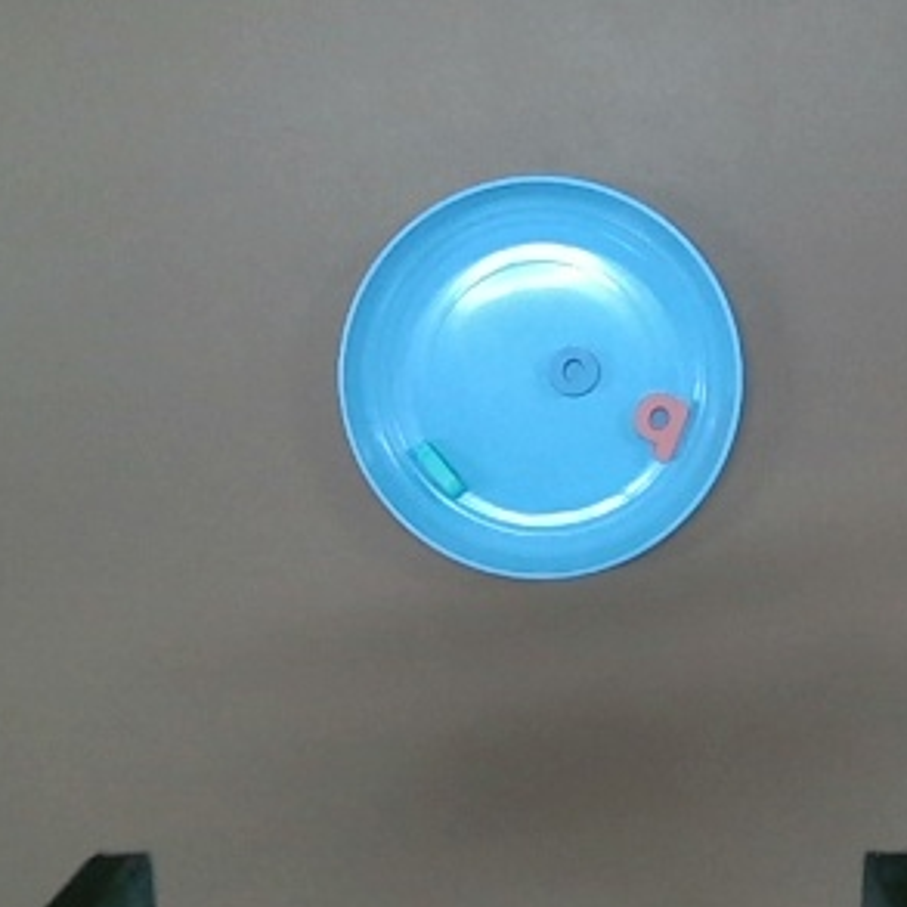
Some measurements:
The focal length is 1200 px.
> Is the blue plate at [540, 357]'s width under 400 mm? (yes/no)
yes
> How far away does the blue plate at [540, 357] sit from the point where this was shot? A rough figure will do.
approximately 602 mm
